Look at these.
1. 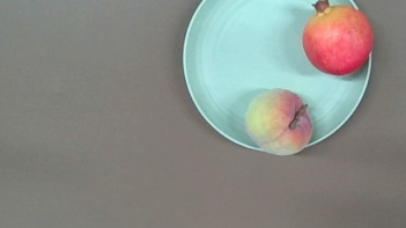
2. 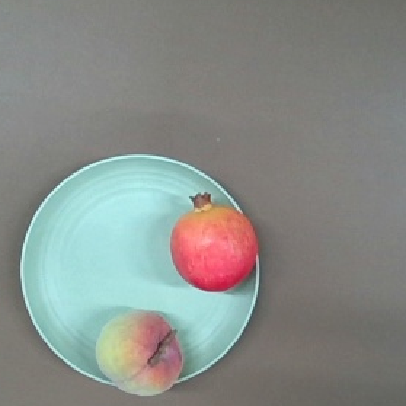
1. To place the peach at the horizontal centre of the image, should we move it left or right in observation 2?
right
